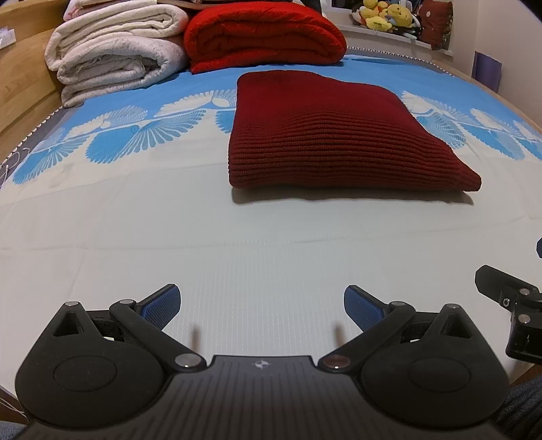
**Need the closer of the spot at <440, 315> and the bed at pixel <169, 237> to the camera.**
The spot at <440, 315>.

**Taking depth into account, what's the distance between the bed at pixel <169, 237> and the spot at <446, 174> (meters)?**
0.330 m.

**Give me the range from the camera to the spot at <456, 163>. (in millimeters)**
243 mm.

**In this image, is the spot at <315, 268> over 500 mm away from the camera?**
Nope.

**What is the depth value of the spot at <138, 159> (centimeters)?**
36.0 cm.

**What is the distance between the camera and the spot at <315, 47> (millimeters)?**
707 mm.

